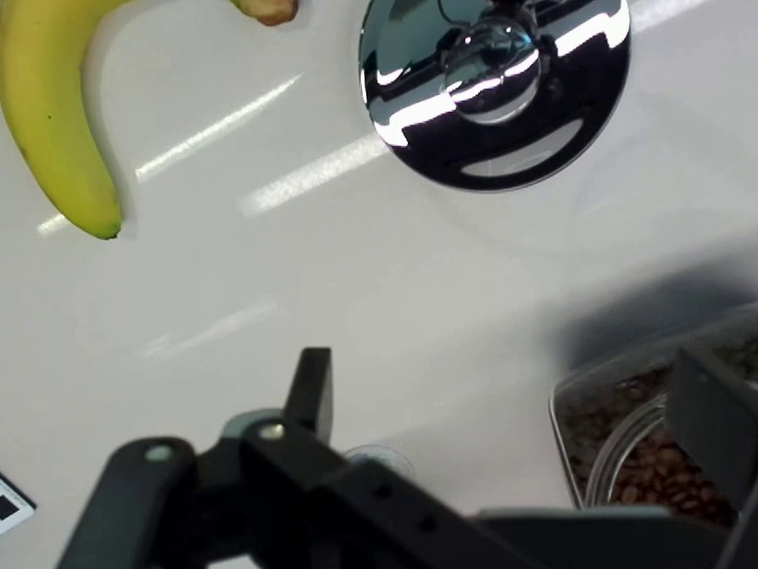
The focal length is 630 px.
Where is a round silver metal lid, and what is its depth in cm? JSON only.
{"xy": [495, 75], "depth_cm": 31.3}
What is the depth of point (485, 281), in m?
0.375
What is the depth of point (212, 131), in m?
0.351
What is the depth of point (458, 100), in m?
0.322
